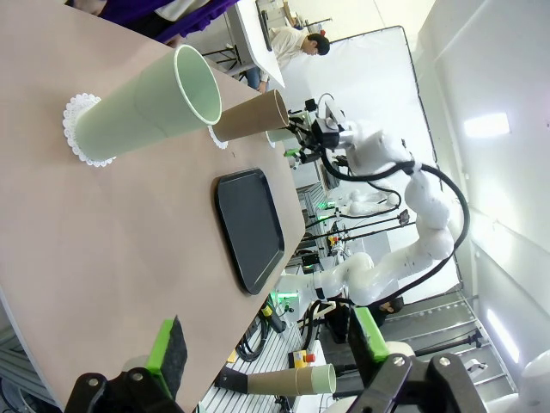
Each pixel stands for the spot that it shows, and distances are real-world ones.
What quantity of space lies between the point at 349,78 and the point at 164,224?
3520 mm

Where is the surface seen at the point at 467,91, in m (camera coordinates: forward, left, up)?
(2.998, -2.358, 1.444)

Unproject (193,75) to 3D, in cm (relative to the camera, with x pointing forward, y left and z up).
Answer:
(30.7, 8.2, 14.8)

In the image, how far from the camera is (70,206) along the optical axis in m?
0.283

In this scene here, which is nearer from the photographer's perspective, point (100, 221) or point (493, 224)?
point (100, 221)

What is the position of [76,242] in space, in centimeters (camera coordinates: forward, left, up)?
(28.0, 20.1, -3.0)

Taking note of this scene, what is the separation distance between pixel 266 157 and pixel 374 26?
11.087ft

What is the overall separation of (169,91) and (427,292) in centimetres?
441.9

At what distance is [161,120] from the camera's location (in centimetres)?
26.8

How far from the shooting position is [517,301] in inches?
105.19

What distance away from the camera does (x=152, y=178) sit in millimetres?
444

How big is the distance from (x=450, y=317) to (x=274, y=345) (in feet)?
11.981

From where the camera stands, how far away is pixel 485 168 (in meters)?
3.064

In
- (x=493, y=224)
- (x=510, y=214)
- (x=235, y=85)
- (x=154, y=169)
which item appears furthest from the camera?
(x=493, y=224)

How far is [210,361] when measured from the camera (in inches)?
17.97

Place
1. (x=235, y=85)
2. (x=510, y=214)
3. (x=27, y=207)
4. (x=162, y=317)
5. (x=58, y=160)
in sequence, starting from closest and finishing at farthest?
1. (x=27, y=207)
2. (x=58, y=160)
3. (x=162, y=317)
4. (x=235, y=85)
5. (x=510, y=214)

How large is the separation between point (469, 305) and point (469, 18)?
3779 mm

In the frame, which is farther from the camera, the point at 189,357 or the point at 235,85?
the point at 235,85

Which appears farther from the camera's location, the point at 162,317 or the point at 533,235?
the point at 533,235

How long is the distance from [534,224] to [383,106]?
2198mm

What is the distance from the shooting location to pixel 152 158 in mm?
457

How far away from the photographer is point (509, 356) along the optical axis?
2777 millimetres

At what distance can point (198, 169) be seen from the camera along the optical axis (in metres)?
0.599
